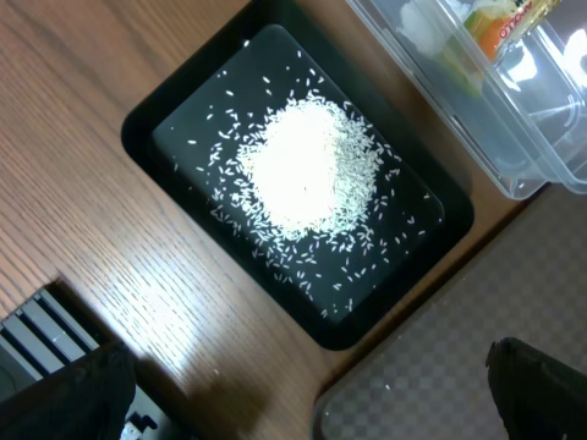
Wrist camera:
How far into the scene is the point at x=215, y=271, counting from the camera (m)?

Somewhere near 0.374 meters.

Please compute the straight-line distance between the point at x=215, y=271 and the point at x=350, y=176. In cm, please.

My estimate is 15.5 centimeters.

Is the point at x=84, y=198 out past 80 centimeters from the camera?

No

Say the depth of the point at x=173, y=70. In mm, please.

It's roughly 363 millimeters from the lens.

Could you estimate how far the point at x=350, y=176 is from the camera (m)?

It's about 0.375 meters away.

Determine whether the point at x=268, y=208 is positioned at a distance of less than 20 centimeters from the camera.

No

